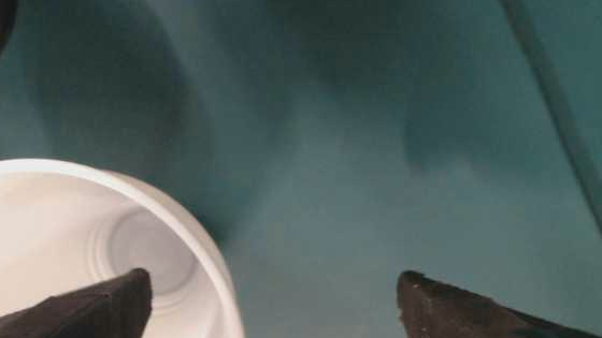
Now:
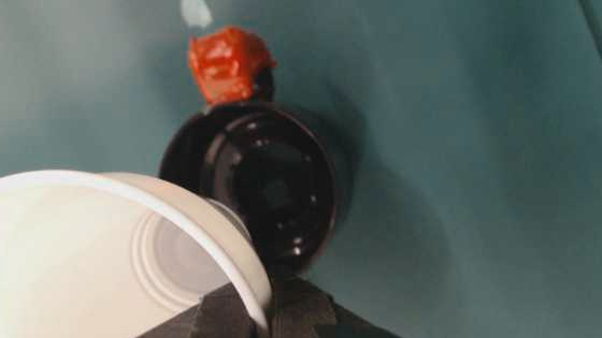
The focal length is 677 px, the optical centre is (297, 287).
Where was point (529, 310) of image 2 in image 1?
[320, 145]
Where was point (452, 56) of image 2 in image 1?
out of view
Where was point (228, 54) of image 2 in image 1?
out of view
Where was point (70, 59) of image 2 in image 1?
out of view
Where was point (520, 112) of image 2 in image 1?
out of view
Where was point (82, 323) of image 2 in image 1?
out of view
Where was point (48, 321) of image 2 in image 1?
out of view
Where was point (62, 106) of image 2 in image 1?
out of view
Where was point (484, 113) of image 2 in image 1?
out of view
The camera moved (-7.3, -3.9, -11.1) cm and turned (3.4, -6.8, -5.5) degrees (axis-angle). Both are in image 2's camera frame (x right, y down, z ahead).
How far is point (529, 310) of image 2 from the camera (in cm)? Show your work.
Same point in image 1: (320, 145)
Lens distortion: small
With the camera's turn undone = (320, 145) rotated by (-3.4, 6.8, 5.5) degrees = (412, 192)
Shift in y = 192 − 310 = -118 px
Pixels from centre = 192 − 287 = -95 px
Depth = (focal length × move down − pixels from centre × move ahead) / shift = (677 × (-3.9) − (-95) × (-11.1)) / (-118) = (-2640.3 − 1054.5) / (-118) = -3694.8 / (-118) = 31.3 cm
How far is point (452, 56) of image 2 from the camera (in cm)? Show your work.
Same point in image 1: out of view, so can't triangulate
Depth ≈ 29.5 cm
